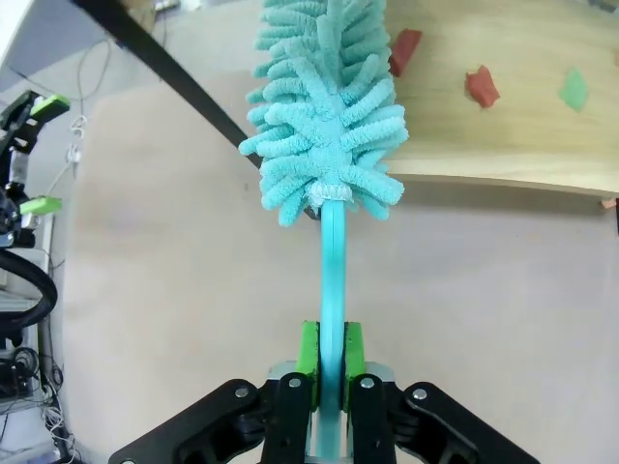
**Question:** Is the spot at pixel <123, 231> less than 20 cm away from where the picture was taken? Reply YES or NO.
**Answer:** NO

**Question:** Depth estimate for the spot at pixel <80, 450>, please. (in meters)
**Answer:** 1.457 m

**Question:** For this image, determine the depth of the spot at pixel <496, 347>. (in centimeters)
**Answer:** 33.9 cm

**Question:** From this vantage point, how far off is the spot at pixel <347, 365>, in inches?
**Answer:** 4.5 in

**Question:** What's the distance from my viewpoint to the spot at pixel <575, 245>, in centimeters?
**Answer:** 32.9 cm

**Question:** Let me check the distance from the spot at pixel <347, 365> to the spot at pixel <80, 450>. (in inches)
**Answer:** 87.9 in

